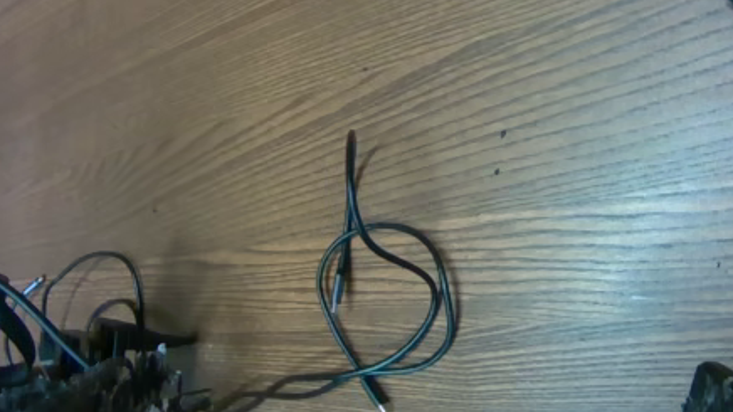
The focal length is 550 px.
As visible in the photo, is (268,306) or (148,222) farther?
(148,222)

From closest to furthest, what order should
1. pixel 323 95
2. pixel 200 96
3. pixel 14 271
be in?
pixel 323 95 → pixel 200 96 → pixel 14 271

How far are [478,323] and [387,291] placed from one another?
0.245 ft

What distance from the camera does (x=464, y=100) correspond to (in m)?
0.37

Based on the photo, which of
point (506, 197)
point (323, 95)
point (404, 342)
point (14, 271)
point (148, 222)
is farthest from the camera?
point (14, 271)

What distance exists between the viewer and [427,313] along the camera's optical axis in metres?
0.39

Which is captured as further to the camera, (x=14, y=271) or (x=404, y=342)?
(x=14, y=271)

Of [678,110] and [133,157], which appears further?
[133,157]

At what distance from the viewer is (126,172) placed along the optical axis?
2.004 feet

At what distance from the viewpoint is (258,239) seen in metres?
0.49

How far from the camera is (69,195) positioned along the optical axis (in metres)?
0.68

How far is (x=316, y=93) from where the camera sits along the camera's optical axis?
455 mm

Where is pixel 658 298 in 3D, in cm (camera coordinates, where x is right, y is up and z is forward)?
(16.6, -5.3, 29.5)

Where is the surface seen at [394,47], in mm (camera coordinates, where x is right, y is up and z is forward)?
(22, 120, 411)

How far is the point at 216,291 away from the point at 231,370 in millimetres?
71

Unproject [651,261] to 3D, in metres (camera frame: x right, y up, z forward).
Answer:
(0.164, -0.032, 0.298)

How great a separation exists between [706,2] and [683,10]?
1.3 cm

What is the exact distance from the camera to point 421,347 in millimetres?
386

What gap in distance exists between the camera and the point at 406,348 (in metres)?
0.39

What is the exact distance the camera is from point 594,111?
32.0cm

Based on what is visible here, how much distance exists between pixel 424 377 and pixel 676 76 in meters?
0.25

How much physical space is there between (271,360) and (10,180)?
513mm

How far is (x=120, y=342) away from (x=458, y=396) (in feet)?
0.88
